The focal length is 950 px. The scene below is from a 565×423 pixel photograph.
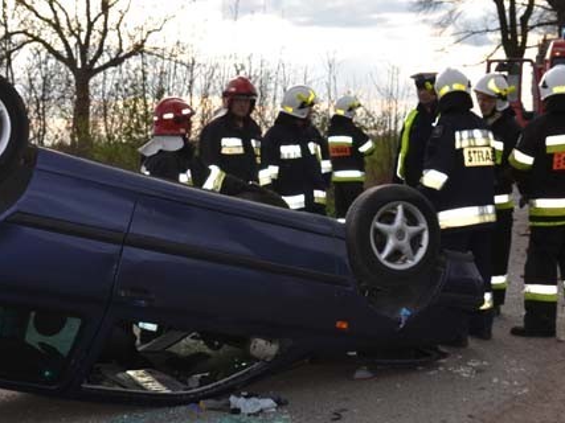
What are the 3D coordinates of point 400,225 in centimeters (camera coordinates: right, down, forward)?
(58, 7, 473)

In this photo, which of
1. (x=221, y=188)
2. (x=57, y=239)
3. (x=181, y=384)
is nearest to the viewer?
(x=57, y=239)

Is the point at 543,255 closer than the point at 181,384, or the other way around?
the point at 181,384

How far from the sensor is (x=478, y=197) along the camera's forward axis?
599cm

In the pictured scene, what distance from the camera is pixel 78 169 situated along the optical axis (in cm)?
399

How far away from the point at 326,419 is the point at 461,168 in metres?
2.14

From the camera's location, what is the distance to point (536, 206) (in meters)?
6.43

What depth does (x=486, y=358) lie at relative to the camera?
5655mm

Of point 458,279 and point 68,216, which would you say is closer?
point 68,216

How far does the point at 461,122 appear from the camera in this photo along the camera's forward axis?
5932mm

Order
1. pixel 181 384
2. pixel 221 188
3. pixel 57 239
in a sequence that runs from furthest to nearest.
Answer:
pixel 221 188
pixel 181 384
pixel 57 239

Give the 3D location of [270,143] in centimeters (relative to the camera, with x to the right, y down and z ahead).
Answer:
(-10, -56, 783)

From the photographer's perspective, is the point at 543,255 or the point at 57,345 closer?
the point at 57,345

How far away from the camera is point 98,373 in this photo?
4.47 m

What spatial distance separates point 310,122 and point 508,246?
202cm

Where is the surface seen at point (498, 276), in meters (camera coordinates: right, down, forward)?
(1.58, 0.48, 7.08)

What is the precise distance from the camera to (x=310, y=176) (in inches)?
313

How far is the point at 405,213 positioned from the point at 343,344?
727 mm

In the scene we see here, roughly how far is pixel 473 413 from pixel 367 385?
2.11 feet

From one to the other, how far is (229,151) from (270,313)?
3.18 m

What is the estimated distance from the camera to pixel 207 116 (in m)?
12.0

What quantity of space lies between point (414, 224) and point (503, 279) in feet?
8.12

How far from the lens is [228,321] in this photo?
432 cm
